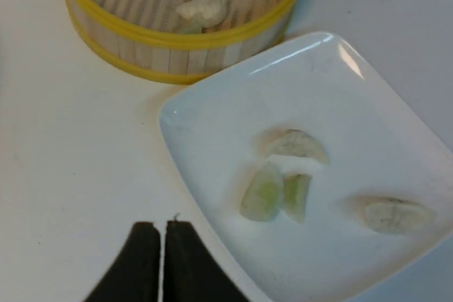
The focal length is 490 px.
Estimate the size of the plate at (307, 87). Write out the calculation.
True size ≈ 24.0 cm
Edge pixels: (259, 54), (383, 279)
Size in the image = √((383 - 259)² + (279 - 54)²) = 257 px
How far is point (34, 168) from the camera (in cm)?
45.7
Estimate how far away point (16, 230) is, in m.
0.43
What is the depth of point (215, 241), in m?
0.43
